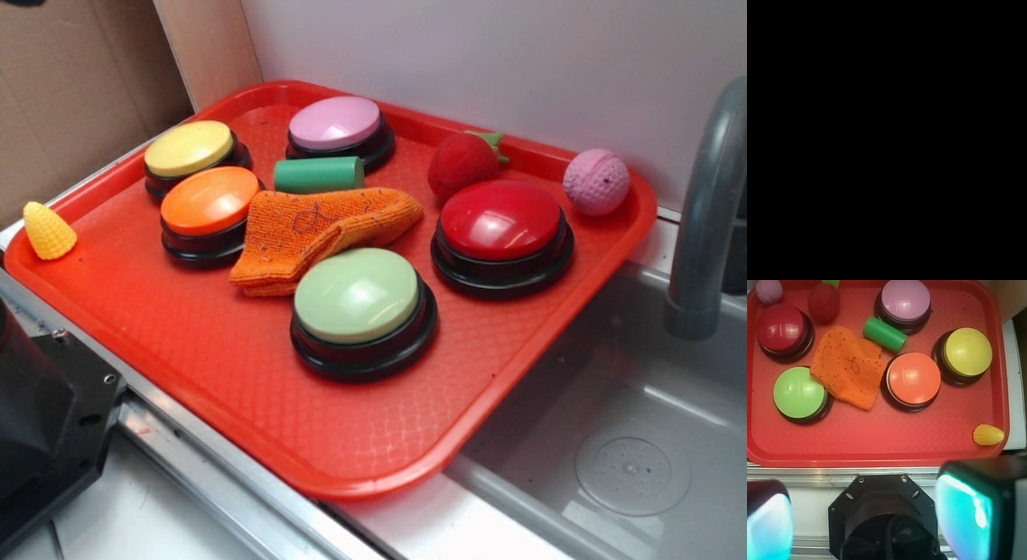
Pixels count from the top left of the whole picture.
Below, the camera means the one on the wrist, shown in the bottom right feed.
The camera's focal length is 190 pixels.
- viewer distance to the green-capped button at 799,393 (cm): 24.2
- viewer distance to the orange button at 914,378 (cm): 26.3
- viewer distance to the orange cloth rag at 854,366 (cm): 25.9
- viewer distance to the red tray at 863,446 (cm): 28.4
- viewer distance to the spot at 779,449 (cm): 27.0
- viewer distance to the spot at 764,363 (cm): 27.4
- the spot at 879,386 camera range (cm): 28.6
